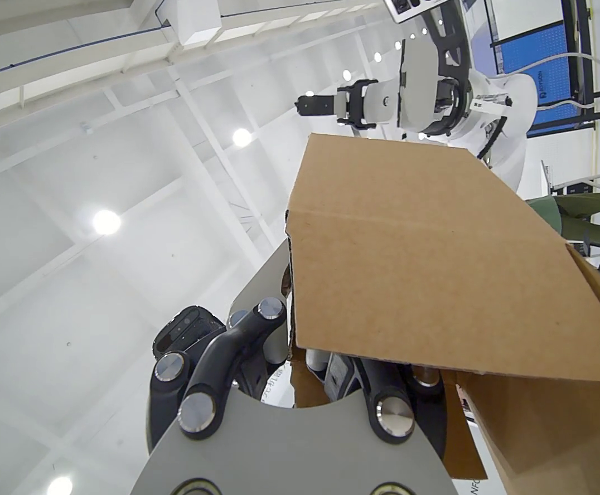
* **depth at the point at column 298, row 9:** 11.1 feet.
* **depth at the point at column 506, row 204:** 0.3 feet.
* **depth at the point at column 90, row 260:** 8.9 feet.
